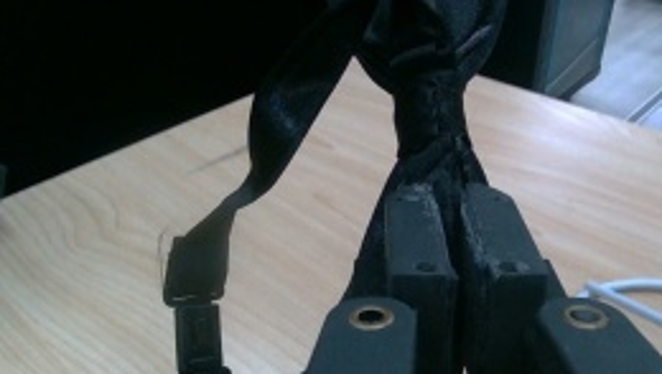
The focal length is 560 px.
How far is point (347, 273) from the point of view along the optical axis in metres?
0.319

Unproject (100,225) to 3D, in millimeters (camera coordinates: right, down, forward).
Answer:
(-147, 25, 377)

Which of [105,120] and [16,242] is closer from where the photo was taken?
[16,242]

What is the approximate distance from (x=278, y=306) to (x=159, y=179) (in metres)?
0.165

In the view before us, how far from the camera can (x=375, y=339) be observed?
66mm

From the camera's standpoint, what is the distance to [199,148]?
0.453 metres

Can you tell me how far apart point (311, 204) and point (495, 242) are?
300 mm

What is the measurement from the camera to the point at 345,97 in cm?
51.4

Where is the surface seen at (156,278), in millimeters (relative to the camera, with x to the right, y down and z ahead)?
(-98, 53, 329)

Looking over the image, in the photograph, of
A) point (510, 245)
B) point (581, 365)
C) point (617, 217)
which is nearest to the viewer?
point (581, 365)

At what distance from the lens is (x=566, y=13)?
1.467 m

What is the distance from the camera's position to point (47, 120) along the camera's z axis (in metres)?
0.977

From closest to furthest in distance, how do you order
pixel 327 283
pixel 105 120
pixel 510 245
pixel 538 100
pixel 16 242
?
pixel 510 245
pixel 327 283
pixel 16 242
pixel 538 100
pixel 105 120

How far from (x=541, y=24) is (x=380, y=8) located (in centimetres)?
139.2

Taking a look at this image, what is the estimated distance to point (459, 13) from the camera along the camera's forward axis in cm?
12.9

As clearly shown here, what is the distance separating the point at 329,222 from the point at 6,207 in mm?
221

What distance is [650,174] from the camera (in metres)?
0.379

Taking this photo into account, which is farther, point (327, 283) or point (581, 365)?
point (327, 283)

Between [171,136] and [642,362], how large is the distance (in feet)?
1.470

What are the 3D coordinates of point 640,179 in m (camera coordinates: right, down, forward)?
(0.223, -0.006, 0.375)

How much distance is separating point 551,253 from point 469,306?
26.4 centimetres

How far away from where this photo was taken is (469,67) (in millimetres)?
130

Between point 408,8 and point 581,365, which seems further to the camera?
point 408,8
